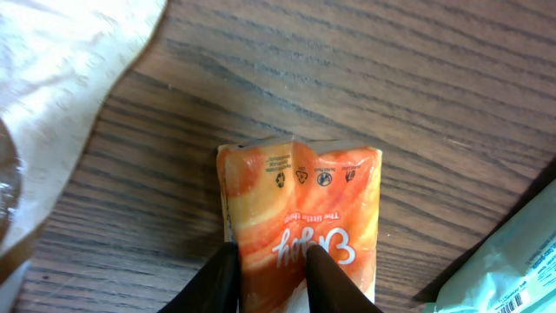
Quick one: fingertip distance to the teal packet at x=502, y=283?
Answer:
about 0.098 m
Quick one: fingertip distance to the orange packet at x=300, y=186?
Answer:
about 0.027 m
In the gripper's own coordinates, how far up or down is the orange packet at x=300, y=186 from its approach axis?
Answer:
up by 0.025 m
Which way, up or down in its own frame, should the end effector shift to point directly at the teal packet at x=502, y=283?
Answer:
down
